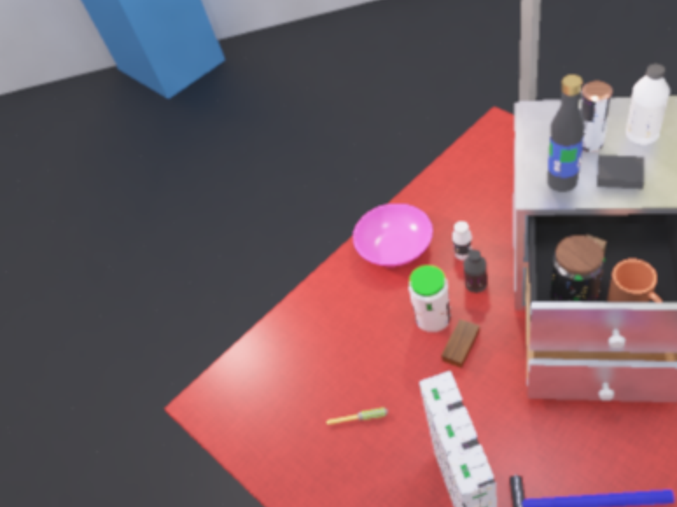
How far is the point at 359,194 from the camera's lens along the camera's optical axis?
281.6 centimetres

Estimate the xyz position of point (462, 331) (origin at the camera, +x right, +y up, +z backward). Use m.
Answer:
(0.277, -0.174, -1.437)

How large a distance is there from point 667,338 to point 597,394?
0.696 ft

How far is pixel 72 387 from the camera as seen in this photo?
248.8cm

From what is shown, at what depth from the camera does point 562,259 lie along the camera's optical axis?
3.761 feet

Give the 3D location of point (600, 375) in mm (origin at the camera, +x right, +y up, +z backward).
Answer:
(498, -231, -1200)

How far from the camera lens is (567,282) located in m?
1.156

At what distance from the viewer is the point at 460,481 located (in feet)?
3.123

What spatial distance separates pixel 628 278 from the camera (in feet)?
3.968

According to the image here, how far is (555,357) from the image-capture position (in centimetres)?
135.7

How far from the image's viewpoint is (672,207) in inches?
45.10

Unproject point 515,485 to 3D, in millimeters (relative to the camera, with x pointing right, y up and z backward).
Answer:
(334, -439, -1203)

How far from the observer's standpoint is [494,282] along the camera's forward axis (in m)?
1.533

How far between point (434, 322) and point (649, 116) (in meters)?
0.608
